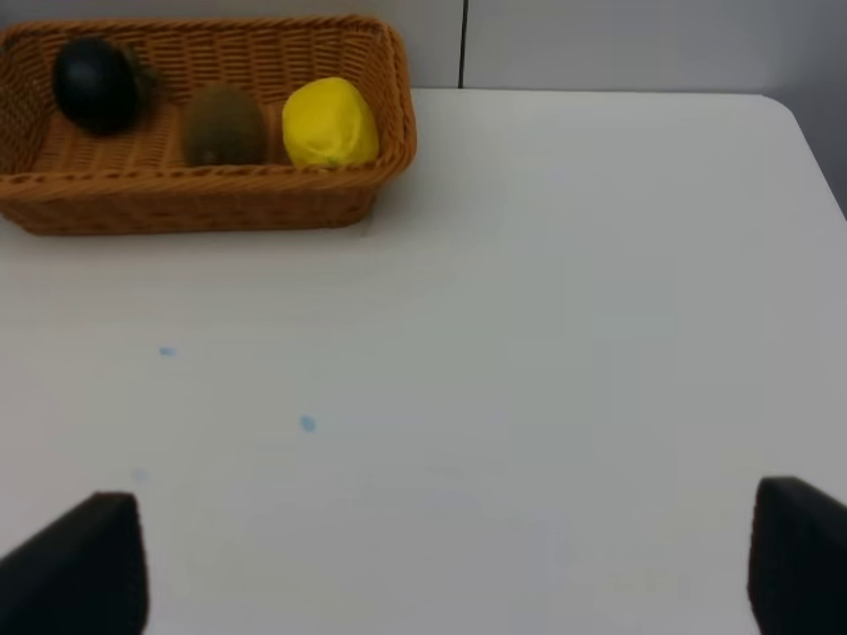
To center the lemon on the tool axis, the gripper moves 6.4 cm to the left and 0.0 cm up.
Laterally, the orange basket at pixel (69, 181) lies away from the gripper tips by 21.2 cm to the left.
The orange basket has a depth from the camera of 47.3 cm.
